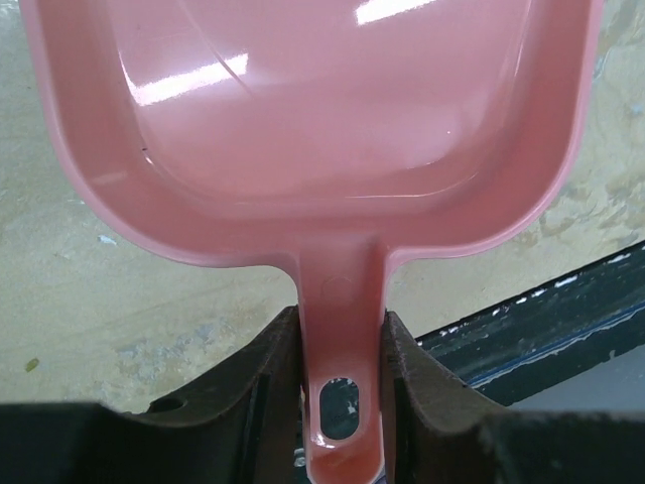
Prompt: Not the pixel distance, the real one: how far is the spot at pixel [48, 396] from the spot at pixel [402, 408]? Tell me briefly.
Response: Estimated: 244mm.

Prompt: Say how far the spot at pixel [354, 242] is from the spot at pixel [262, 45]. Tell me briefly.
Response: 65mm or so.

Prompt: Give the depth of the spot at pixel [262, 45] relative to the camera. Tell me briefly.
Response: Depth: 131mm.

